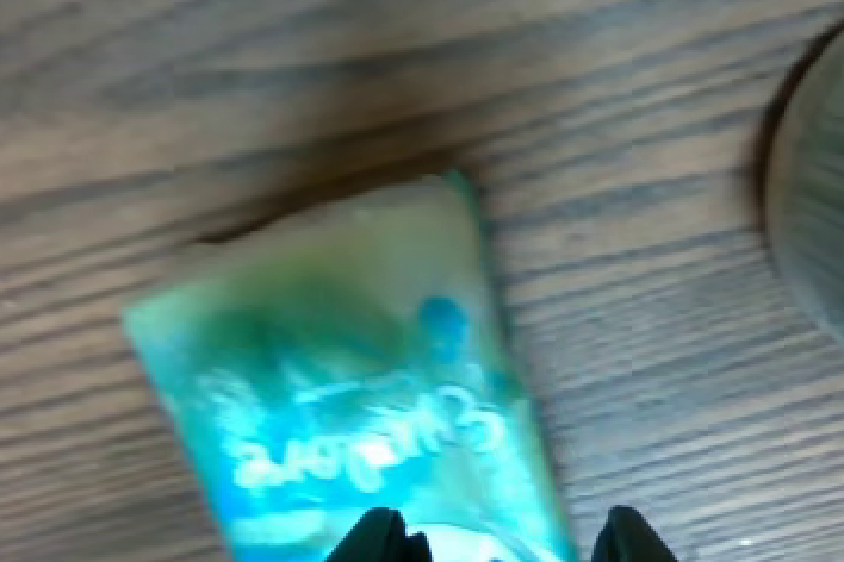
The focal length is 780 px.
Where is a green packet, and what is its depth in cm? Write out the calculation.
Location: (323, 341)
Edges: (200, 476), (524, 384)
Apparent size = √((524 − 200)² + (476 − 384)²) = 337 px
True size ≈ 5.3 cm
Depth = focal length × true size ÷ apparent size = 780 × 5.3 ÷ 337 = 12.3 cm
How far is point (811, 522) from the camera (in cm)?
15.6
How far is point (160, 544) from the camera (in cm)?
15.1
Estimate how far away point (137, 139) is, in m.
0.128
